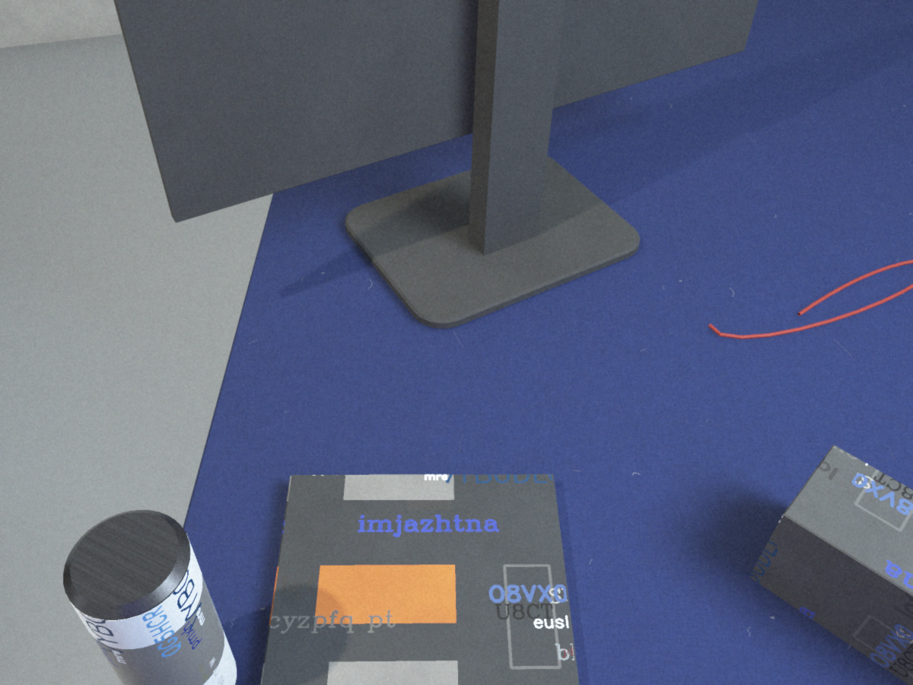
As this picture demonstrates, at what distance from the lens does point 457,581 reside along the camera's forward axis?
0.490 meters

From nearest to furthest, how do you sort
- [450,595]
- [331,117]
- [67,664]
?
1. [450,595]
2. [331,117]
3. [67,664]

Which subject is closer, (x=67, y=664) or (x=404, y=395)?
(x=404, y=395)

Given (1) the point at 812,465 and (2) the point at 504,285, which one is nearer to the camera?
(1) the point at 812,465

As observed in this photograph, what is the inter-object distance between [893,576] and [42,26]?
10.281 ft

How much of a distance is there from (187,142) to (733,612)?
0.438 metres

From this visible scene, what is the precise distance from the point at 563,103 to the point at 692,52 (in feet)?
0.443

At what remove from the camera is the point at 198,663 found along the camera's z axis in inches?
15.81

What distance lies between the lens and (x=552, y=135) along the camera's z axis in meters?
0.855

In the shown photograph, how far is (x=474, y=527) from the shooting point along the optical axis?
1.694ft

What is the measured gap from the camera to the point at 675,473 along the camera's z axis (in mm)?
565

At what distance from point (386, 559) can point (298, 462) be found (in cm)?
10.2

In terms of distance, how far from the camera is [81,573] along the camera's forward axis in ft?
1.169

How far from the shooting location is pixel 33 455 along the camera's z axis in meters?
1.669

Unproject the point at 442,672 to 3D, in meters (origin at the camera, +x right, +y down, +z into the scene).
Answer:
(-0.008, 0.178, 0.452)

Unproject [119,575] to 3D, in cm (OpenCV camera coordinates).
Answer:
(-14.3, 9.8, 35.6)

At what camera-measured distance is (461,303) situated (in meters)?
0.662

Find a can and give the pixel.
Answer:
[147,602]
